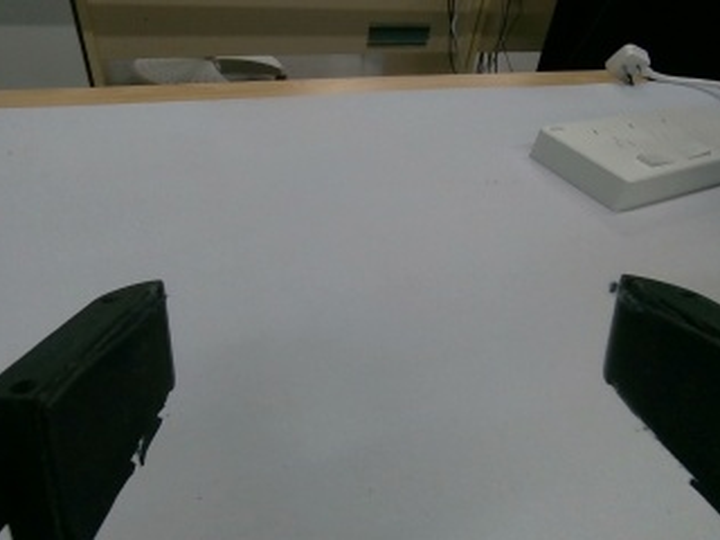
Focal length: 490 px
If I'm looking through this camera, how far away is the power strip seen at (660,151)? Answer: Roughly 37.3 cm from the viewpoint.
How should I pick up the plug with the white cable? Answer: Hold it by the plug body rather than pulling on the cable.
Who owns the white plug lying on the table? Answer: Can't tell from the photo.
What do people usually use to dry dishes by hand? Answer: A dish towel.
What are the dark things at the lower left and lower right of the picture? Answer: They look like the two black fingers of the gripper.
Depth estimate for the surface at (295,466), please. Answer: It's about 17.5 cm away.
Which one is farther, camera-wise: the surface at (201,30) or the surface at (633,446)? Answer: The farther one is the surface at (201,30).
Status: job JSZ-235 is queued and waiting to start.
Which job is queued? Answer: JSZ-235
